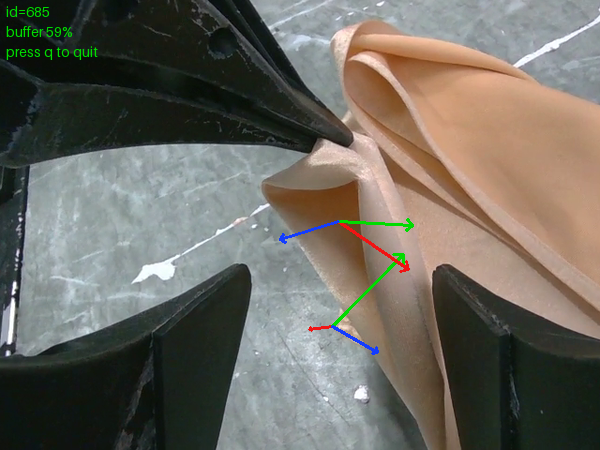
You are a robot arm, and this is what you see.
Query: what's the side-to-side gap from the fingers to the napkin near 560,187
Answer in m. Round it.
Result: right 0.09
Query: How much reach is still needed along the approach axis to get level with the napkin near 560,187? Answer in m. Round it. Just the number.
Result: 0.04
